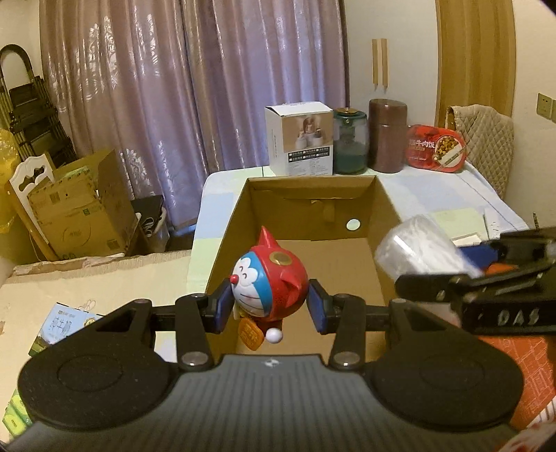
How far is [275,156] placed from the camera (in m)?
0.641

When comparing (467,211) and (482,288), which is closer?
(482,288)

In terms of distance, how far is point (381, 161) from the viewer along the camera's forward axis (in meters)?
0.656

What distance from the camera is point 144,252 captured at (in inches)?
48.83

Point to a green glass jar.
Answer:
(351, 141)

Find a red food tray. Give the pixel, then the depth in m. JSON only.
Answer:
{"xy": [436, 150], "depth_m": 0.630}

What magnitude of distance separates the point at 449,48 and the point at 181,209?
68.33 inches

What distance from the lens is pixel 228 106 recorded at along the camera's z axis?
52.95 inches

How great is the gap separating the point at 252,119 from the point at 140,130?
0.697 metres

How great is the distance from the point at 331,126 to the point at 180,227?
1464 millimetres

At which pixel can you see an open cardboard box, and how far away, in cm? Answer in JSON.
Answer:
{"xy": [386, 205], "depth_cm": 34.0}

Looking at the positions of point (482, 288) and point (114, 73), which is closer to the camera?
point (482, 288)

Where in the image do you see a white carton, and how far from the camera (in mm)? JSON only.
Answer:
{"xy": [299, 139], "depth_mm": 570}

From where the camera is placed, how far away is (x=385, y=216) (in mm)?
346

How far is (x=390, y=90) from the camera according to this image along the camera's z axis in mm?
923

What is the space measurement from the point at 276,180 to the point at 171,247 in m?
1.422

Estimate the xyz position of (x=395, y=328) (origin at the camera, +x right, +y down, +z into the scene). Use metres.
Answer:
(0.041, 0.036, 0.074)

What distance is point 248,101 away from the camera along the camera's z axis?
4.525 ft

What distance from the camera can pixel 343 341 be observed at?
0.069 meters

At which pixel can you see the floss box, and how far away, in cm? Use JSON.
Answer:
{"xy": [417, 254], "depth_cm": 15.4}

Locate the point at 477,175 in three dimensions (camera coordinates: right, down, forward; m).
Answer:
(0.632, -0.141, 0.603)

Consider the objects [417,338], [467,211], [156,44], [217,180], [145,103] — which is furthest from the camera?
[145,103]

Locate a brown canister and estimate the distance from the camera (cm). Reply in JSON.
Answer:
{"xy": [387, 136], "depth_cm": 61.2}
